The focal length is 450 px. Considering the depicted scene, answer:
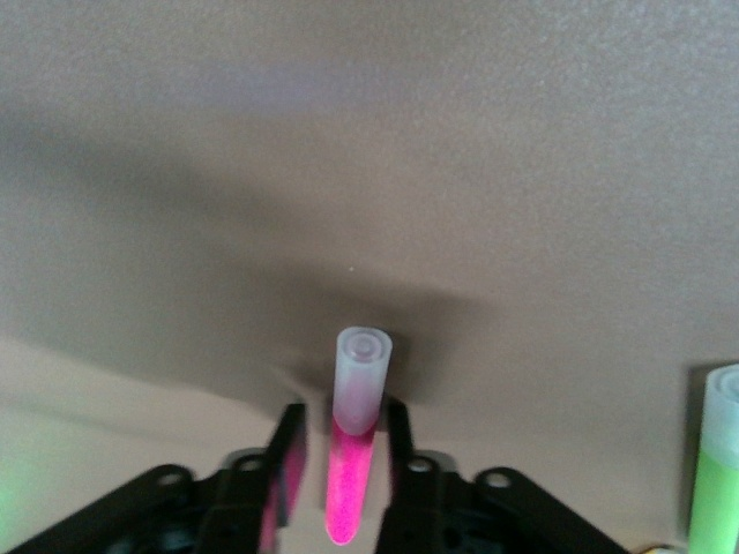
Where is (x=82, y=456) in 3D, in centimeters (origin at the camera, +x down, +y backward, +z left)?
(7.7, -19.7, 12.9)

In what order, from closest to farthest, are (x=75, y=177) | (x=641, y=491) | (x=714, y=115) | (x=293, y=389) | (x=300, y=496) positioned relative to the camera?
(x=714, y=115)
(x=75, y=177)
(x=293, y=389)
(x=641, y=491)
(x=300, y=496)

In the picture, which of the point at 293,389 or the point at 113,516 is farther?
the point at 293,389

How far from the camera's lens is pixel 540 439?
15.8 centimetres

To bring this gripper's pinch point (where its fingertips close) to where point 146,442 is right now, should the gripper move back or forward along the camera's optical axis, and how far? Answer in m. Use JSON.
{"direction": "forward", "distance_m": 0.020}

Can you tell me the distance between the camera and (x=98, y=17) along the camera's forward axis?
84 millimetres

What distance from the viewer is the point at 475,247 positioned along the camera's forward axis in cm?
10.9

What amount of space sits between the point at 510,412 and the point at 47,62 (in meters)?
0.155

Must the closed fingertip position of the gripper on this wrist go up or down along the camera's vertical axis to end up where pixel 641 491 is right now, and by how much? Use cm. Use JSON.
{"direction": "down", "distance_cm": 2.0}

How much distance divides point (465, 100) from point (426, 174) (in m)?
0.017

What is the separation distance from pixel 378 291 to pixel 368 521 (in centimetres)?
14.6

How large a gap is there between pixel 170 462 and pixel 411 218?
6.33 inches

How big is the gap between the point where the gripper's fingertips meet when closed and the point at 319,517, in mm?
74

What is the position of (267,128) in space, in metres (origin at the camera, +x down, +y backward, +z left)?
(-0.033, -0.095, 0.022)

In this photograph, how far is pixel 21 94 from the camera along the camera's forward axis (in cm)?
9.4

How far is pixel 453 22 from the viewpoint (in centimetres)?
7.9

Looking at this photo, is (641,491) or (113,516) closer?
(113,516)

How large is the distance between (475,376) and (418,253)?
5.1 centimetres

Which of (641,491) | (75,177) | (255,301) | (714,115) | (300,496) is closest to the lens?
(714,115)

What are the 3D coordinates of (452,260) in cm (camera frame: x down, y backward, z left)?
(-0.5, -11.2, -2.0)

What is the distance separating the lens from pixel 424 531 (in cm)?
8.6

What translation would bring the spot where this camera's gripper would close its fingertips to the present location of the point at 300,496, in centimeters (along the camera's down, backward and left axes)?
(3.6, -3.9, 2.2)

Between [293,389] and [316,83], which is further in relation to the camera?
[293,389]

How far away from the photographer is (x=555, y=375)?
5.37 inches

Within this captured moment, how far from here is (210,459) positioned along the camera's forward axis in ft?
0.618

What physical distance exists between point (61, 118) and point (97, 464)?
0.167 m

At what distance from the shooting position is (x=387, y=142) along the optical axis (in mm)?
94
